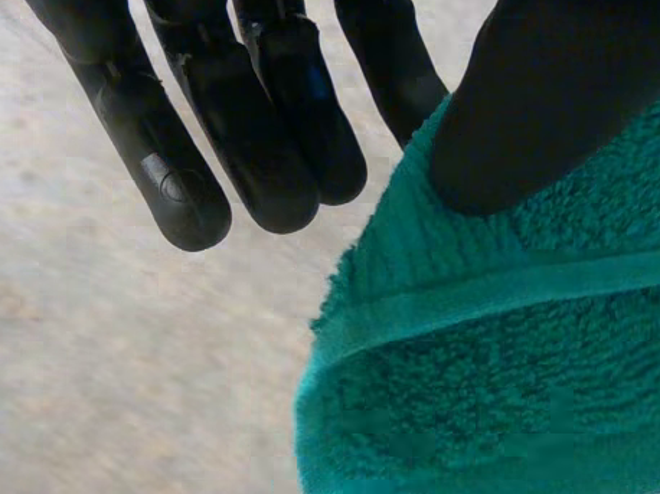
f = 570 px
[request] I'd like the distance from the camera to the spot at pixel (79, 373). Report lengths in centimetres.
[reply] Roughly 62.0 centimetres
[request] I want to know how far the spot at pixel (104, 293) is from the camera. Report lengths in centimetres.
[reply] Roughly 63.5 centimetres
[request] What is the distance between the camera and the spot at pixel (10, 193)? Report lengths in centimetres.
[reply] Roughly 62.9 centimetres
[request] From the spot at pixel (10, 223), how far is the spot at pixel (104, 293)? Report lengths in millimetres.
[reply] Roughly 126 millimetres
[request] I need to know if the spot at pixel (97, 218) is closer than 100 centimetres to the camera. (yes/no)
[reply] Yes
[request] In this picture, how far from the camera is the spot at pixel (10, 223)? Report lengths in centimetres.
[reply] Roughly 62.5 centimetres
